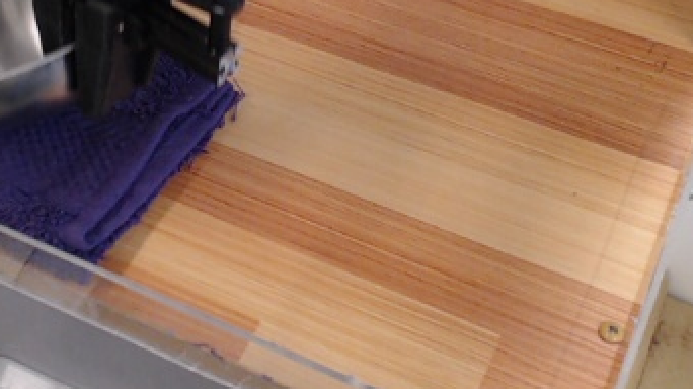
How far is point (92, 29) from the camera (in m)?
0.36
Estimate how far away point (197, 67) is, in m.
0.35
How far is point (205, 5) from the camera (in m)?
0.34
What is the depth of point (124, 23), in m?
0.36
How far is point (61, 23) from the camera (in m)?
0.38
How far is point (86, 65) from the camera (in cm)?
37.8
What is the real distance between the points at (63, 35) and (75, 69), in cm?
1.9
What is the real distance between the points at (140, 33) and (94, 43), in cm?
1.4
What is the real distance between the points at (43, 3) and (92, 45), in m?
0.02
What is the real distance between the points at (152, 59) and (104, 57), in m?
0.03
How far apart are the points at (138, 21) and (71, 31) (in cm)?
3.2
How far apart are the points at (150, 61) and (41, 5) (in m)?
0.04
